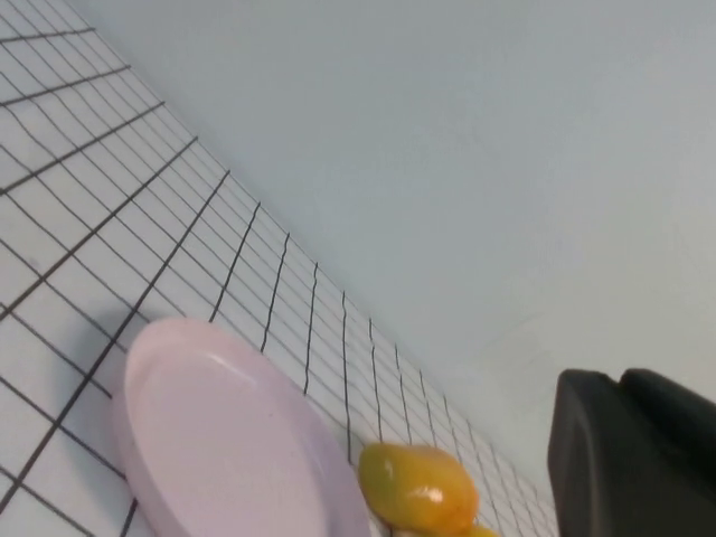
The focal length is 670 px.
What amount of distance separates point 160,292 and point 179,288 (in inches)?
1.01

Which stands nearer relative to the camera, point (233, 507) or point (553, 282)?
point (233, 507)

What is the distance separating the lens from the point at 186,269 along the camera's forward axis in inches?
19.53

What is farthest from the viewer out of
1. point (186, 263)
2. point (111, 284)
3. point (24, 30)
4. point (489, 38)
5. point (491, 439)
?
point (491, 439)

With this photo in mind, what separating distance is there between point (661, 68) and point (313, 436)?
0.527 meters

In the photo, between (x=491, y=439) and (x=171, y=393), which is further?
(x=491, y=439)

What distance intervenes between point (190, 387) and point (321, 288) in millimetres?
341

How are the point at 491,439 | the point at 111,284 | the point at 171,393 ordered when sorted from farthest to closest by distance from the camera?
the point at 491,439 → the point at 111,284 → the point at 171,393

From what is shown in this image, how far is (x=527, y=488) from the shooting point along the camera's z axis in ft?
2.818

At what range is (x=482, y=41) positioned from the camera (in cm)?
69.0

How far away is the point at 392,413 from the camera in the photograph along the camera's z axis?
0.639 meters

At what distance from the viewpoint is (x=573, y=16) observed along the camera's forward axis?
26.72 inches

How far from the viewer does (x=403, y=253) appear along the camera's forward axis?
0.784 m

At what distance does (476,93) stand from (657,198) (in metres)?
0.235

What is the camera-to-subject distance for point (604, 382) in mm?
105

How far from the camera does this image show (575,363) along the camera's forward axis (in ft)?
2.741

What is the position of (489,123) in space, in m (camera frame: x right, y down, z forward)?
(0.144, -0.164, 0.722)

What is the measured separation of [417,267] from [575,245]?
0.180 metres

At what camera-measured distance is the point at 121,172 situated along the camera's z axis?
51.9 cm

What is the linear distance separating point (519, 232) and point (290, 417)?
418 millimetres

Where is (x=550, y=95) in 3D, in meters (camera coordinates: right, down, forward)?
(0.206, -0.190, 0.709)

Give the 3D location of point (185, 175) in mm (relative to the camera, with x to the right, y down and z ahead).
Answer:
(-155, -95, 625)
